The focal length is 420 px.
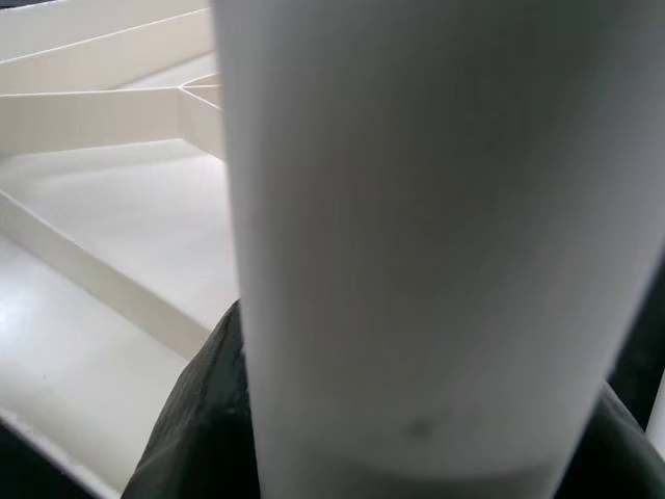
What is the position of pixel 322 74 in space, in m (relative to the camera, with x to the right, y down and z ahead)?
(-0.001, -0.020, 0.049)

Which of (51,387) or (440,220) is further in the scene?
(51,387)

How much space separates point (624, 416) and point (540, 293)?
1.11 inches

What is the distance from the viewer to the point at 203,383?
0.213 ft

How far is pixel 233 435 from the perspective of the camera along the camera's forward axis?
0.061 meters

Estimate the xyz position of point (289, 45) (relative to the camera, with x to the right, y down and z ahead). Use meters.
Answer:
(-0.005, -0.024, 0.050)

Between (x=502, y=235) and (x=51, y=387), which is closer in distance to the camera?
(x=502, y=235)

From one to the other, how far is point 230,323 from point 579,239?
5.7 centimetres

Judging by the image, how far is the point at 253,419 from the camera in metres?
0.069

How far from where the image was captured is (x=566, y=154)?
0.050 m

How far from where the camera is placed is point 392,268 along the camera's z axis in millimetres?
53

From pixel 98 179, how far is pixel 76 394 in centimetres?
11.4

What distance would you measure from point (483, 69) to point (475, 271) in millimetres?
23

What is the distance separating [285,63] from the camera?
0.050 m

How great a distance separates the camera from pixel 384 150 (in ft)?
0.158

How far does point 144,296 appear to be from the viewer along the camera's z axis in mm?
160

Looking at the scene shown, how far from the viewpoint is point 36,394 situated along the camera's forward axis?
5.35 inches

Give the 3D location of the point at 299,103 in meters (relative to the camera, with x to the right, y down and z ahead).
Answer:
(-0.004, -0.017, 0.050)

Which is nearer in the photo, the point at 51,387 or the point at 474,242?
the point at 474,242
